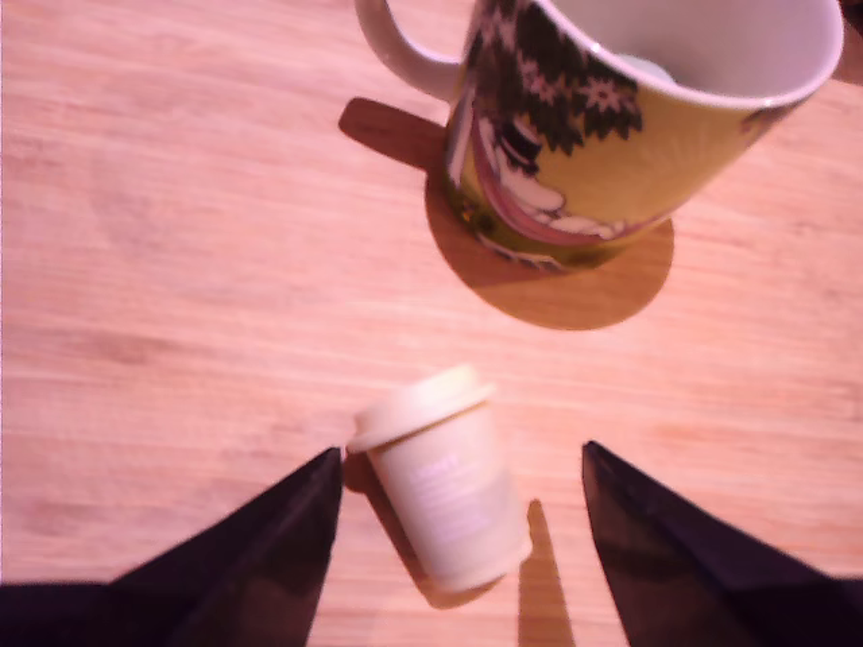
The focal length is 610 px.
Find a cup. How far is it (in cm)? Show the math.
Location: (429, 441)
Opposite edges: (402, 389), (512, 568)
Span in pixels = √((512 − 402)² + (568 − 389)²) = 210 px
Actual span ≈ 4.5 cm
Distance = focal length × actual span / span in pixels = 610 × 4.5 / 210 = 13.1 cm
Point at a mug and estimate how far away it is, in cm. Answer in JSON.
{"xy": [600, 108], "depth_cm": 12.3}
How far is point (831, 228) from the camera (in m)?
0.225
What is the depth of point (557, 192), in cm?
15.0
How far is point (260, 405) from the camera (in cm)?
15.3
